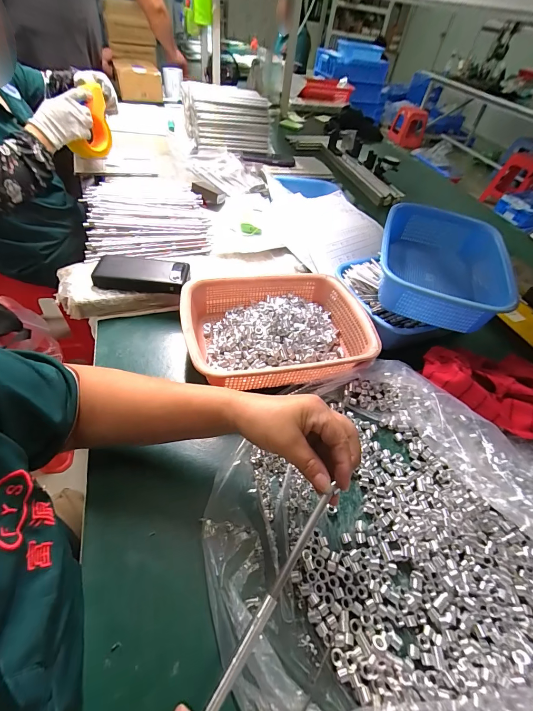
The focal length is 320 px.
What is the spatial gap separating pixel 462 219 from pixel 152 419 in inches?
25.30

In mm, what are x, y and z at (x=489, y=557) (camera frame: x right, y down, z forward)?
(257, 233, 369)

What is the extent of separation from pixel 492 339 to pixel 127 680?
0.781 metres

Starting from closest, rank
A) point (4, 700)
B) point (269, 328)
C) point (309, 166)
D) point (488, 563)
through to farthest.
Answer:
1. point (4, 700)
2. point (488, 563)
3. point (269, 328)
4. point (309, 166)

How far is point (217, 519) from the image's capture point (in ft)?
1.204

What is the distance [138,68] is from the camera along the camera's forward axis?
1.265 meters

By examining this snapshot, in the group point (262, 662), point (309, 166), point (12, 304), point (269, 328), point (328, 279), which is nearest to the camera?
point (262, 662)

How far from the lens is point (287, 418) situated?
0.988 ft

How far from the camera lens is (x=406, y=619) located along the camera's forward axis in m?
0.324

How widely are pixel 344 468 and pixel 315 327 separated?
0.310 meters

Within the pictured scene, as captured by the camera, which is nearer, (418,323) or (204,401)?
(204,401)

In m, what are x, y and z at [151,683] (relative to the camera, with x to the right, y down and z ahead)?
(-0.100, 0.285, 0.278)

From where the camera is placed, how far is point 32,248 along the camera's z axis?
857mm

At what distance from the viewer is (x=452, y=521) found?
1.272ft

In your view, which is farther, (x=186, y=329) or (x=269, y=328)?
(x=269, y=328)

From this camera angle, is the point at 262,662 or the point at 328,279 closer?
the point at 262,662

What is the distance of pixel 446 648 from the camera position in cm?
31.2

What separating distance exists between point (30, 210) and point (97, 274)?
19.18 inches

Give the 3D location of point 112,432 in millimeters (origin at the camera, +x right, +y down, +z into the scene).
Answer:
(-166, 83, 347)

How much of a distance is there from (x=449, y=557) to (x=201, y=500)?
289 millimetres

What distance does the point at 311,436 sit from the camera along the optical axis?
0.338 metres

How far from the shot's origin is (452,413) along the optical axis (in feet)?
1.517

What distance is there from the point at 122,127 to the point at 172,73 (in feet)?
1.832
